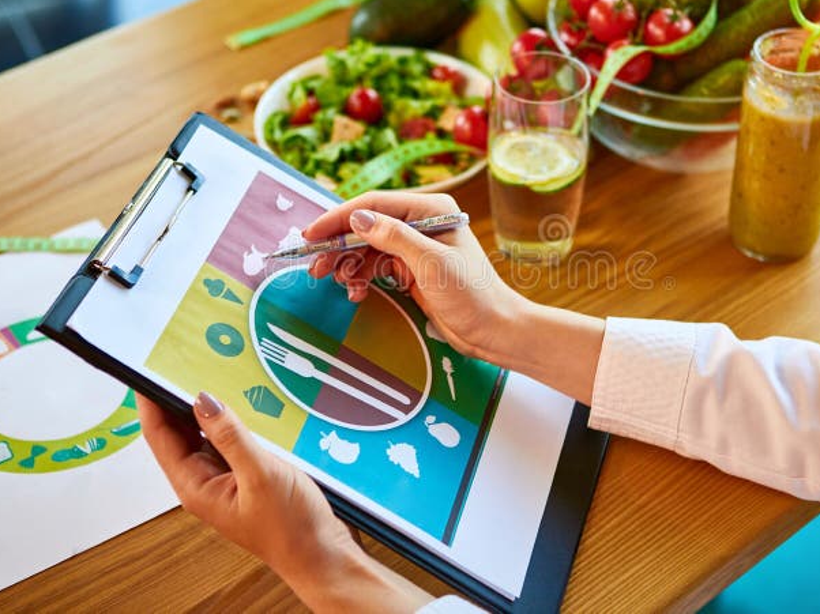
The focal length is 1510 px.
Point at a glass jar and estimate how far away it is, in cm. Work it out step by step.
Location: (786, 146)
Opposite edges: (770, 260), (800, 31)
Apparent span = √((800 − 770)² + (260 − 31)²) = 231 px
Actual span ≈ 14.8 cm
Depth = focal length × actual span / apparent span = 1510 × 14.8 / 231 = 96.7 cm
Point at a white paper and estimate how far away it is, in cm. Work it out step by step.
Location: (511, 429)
Opposite edges: (135, 225), (540, 523)
Apparent span = √((540 − 135)² + (523 − 225)²) = 503 px
Actual span ≈ 28.9 cm
Depth = focal length × actual span / apparent span = 1510 × 28.9 / 503 = 86.8 cm
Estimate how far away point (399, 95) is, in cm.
113.5
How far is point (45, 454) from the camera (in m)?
0.90
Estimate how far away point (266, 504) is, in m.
0.81
